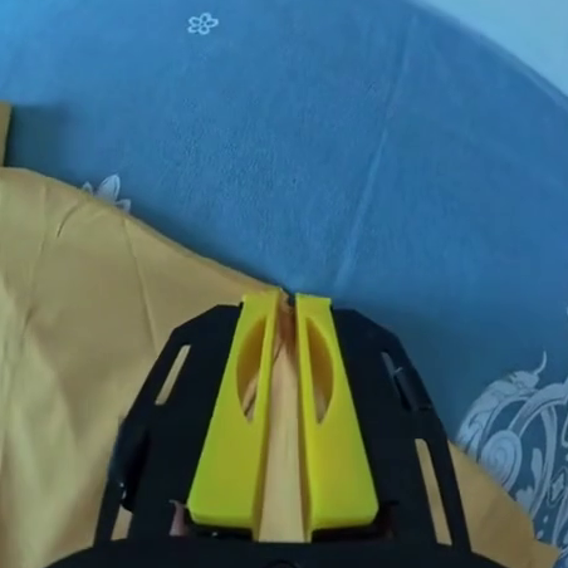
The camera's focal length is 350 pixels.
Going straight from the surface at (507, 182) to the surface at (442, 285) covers 8.6 centimetres.
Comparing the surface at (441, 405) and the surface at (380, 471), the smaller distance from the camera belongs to the surface at (380, 471).
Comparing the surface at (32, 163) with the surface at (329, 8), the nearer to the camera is the surface at (32, 163).
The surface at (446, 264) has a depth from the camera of 17.8 centimetres.
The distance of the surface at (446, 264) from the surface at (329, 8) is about 18.3 centimetres.
